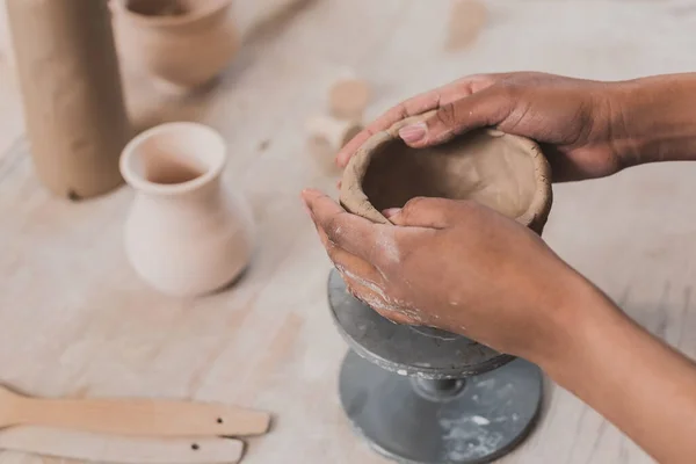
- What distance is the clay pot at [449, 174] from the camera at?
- 79.4 centimeters
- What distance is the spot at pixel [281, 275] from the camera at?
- 94.1 centimeters
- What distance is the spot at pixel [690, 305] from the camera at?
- 90.2 centimeters
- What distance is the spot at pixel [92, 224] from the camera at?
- 98.4 centimeters
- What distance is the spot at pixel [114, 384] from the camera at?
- 86.7 centimeters
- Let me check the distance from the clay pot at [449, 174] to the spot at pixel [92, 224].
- 32.2 centimeters
